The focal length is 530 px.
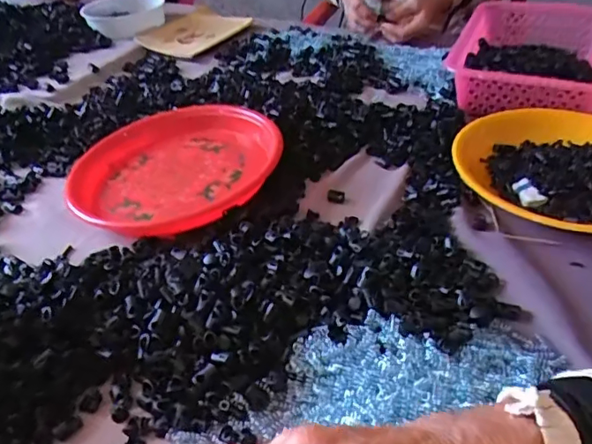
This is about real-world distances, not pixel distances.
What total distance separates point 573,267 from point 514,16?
0.563 m

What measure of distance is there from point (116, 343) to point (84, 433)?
0.072 meters

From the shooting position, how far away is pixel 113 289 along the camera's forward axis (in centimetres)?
47.5

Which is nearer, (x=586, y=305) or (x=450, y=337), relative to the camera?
(x=450, y=337)

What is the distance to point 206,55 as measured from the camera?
996 millimetres

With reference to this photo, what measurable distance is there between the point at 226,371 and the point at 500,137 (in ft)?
1.460

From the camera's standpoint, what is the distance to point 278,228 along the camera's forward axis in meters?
0.534

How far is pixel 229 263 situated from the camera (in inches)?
19.42

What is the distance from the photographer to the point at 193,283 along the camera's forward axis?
46.6 cm

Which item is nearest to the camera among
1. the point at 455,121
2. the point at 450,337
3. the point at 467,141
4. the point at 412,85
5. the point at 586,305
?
the point at 450,337

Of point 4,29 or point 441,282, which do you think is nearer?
point 441,282

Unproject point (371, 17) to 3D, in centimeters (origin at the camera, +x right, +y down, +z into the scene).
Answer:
(13.7, -37.0, 96.8)

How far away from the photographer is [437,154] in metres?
0.656

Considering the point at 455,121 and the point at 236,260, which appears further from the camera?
the point at 455,121

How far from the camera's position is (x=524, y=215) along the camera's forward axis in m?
0.532

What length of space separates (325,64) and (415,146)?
1.016 ft

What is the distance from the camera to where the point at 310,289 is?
0.473m

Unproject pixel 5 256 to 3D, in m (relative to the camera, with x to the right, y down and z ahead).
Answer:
(-0.309, 0.037, 0.569)

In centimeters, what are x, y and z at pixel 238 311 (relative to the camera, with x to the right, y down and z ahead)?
(-4.7, 7.3, 43.9)

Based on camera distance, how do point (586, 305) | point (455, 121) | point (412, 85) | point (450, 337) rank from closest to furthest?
point (450, 337) → point (586, 305) → point (455, 121) → point (412, 85)

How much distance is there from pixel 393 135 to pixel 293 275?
29.8 cm

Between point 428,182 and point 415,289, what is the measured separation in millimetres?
187

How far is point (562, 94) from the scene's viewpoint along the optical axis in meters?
0.682
